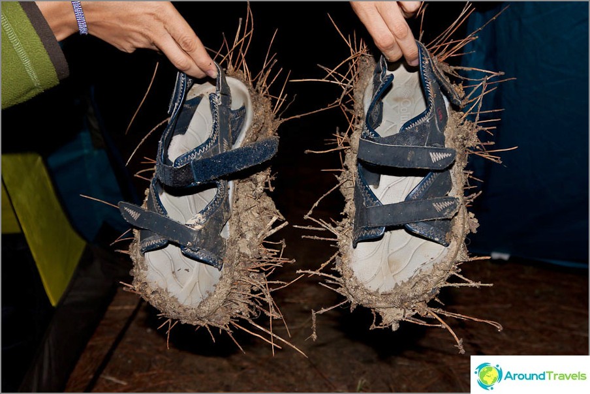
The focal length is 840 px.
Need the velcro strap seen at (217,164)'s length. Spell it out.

Five inches

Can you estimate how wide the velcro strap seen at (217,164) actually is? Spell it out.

One inch

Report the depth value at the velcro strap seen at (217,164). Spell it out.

Thirty-four inches

